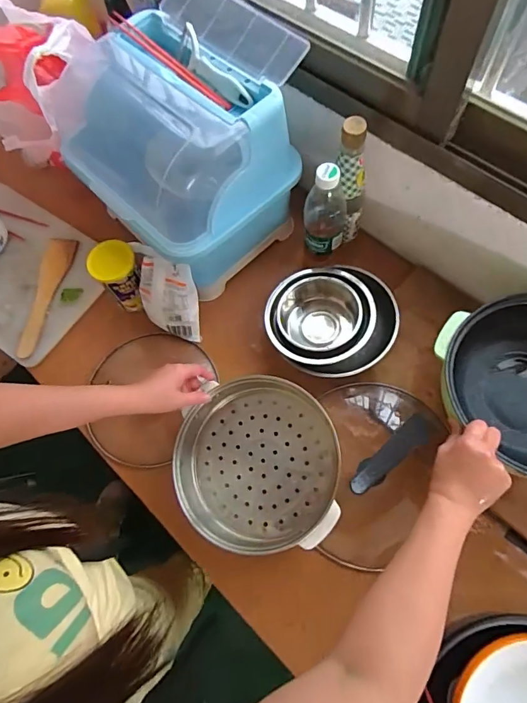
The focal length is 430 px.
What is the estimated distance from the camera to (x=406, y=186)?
2.106ft

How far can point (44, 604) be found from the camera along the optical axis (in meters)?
0.28

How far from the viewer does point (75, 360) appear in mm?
761

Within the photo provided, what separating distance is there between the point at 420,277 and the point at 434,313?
0.08 metres

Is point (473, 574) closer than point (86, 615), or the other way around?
point (86, 615)

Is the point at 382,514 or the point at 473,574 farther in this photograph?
the point at 382,514

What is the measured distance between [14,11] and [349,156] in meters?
0.62

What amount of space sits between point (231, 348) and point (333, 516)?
44.4 cm

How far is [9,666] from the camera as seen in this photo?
23.0 cm

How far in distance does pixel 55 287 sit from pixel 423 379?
26.60 inches

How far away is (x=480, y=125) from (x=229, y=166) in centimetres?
32.6

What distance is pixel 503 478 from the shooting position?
492mm

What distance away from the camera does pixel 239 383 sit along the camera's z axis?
2.129 feet

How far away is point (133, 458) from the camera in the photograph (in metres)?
0.70

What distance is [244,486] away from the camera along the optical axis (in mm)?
665

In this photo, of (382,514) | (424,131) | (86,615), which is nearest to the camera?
(86,615)

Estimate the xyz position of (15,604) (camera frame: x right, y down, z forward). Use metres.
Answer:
(-0.149, 0.152, 0.267)

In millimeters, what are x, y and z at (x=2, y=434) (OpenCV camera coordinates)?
(-269, 85, 450)

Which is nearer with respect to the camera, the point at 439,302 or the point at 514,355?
the point at 514,355

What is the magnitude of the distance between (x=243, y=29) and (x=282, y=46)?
7.2cm

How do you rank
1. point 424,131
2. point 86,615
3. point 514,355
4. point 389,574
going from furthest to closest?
point 514,355 → point 424,131 → point 389,574 → point 86,615

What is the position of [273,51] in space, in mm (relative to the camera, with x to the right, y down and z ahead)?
(16, -426, 596)

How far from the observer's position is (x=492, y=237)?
590 millimetres
